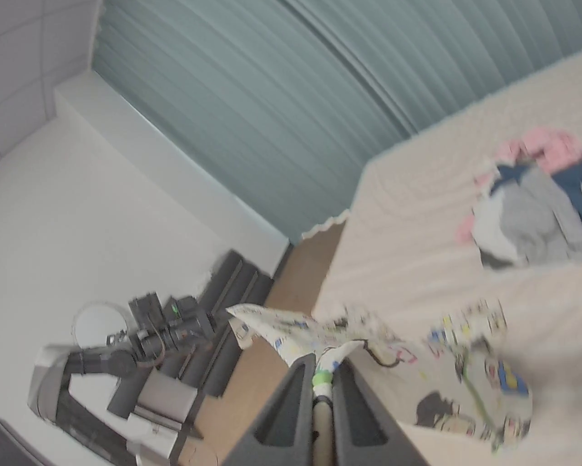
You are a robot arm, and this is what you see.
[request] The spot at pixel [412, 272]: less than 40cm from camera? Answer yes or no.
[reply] No.
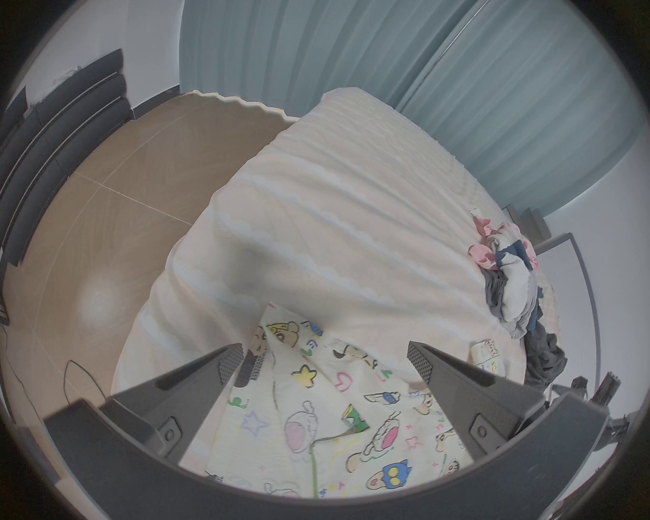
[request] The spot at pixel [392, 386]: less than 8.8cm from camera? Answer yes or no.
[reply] No.
